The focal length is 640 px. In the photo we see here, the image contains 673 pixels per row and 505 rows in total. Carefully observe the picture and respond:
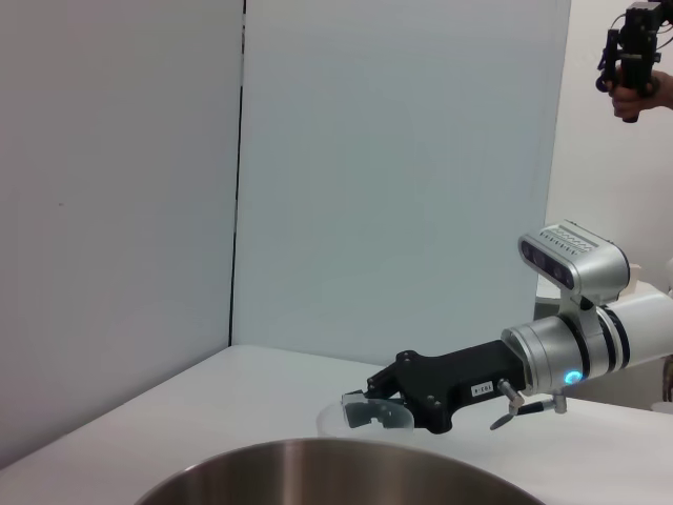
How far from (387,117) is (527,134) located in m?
0.172

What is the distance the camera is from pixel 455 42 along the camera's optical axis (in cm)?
78.1

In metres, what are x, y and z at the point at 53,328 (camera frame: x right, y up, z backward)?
(-0.245, -0.066, -0.573)

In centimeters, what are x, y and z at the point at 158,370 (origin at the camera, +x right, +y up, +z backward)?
(-19.7, -13.4, -74.2)

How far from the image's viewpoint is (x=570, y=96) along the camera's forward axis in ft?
7.939

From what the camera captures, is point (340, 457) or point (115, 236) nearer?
point (340, 457)

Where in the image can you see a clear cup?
[367, 413]

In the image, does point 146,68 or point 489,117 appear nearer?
point 146,68

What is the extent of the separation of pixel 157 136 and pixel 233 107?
17.8cm

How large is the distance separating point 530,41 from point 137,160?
47.0 cm

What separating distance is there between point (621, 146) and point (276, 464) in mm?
2352

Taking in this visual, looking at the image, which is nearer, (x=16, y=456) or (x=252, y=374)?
(x=16, y=456)

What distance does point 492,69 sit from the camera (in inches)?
30.49

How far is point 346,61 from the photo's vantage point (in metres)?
0.819

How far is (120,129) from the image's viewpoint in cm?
63.2

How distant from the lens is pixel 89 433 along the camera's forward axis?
59.9 cm

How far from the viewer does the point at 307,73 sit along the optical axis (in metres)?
0.835

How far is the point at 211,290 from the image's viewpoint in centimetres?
84.1
